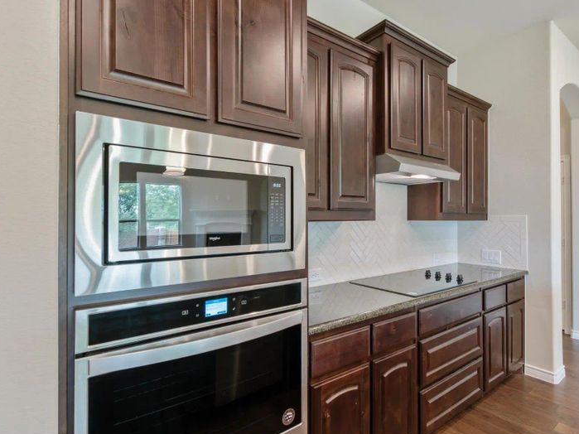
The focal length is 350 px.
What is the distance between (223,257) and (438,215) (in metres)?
2.18

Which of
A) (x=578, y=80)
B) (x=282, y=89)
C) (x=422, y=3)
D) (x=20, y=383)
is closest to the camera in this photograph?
(x=20, y=383)

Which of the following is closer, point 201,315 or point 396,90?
point 201,315

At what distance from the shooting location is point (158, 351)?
1.07 metres

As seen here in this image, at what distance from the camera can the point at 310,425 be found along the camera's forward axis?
1531mm

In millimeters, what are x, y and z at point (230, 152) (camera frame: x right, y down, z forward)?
(-204, -225, 1226)

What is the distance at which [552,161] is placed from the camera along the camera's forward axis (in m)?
2.86

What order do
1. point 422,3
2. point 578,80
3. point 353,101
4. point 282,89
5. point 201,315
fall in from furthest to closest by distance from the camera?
1. point 578,80
2. point 422,3
3. point 353,101
4. point 282,89
5. point 201,315

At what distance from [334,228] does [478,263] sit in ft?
5.95

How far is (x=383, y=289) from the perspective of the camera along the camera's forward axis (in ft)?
7.49

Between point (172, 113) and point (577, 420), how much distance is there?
3204 mm

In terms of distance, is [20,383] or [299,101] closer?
[20,383]

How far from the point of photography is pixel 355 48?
2.09 meters

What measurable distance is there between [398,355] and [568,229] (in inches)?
138

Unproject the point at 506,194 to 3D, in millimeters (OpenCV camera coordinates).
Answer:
(2032, -215, 3144)

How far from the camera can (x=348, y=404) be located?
1.67m

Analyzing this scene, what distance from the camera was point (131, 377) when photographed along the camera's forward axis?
1.04 meters

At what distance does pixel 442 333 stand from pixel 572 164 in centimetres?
320

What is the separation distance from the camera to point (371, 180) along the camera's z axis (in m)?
2.18

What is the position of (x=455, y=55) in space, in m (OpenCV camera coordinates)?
(1.74, -1.69, 3.53)

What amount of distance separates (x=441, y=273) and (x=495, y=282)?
0.40 metres

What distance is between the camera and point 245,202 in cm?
127

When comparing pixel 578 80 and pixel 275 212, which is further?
pixel 578 80
